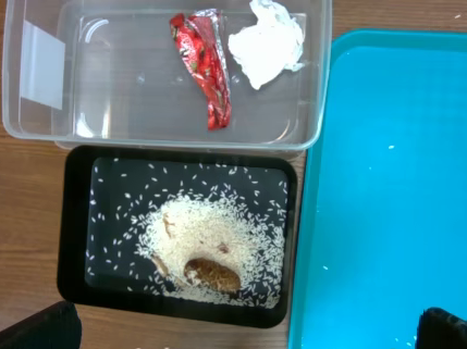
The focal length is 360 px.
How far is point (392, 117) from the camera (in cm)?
39.9
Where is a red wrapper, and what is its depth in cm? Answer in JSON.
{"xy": [195, 30], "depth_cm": 39.7}
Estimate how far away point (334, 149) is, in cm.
40.8
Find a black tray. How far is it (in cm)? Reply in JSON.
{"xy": [110, 289], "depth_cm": 44.2}
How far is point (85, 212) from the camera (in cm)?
43.9
